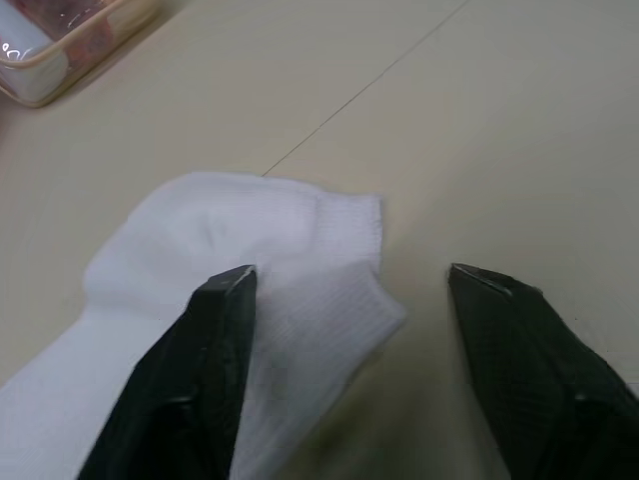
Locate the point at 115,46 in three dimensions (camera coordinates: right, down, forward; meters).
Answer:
(-0.141, -0.131, 0.269)

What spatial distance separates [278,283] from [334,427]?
0.037 m

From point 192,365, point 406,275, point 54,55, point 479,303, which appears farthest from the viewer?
point 54,55

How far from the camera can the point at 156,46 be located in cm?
28.9

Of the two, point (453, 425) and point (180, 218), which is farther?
point (180, 218)

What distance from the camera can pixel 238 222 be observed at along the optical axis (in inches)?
4.70

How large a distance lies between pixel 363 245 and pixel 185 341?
6.3cm

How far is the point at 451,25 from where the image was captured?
186mm

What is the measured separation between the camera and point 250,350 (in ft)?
0.269

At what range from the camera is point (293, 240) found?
0.110 m

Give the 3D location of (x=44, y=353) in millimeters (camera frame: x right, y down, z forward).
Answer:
(-94, 39, 133)

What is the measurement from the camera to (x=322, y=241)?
0.108 metres

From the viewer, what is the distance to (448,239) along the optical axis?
11.6 cm

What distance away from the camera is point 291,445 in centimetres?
8.8

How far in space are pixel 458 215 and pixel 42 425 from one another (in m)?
0.140

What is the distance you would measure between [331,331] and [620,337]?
0.221ft

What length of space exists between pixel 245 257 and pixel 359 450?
0.188 feet

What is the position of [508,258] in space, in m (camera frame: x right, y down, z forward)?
(0.051, 0.005, 0.108)

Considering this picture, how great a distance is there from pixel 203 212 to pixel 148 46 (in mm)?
233

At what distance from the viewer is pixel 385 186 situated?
13.6 centimetres

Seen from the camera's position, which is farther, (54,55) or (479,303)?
(54,55)

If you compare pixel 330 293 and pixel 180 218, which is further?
pixel 180 218

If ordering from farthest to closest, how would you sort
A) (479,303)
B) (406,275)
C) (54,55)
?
(54,55) → (406,275) → (479,303)
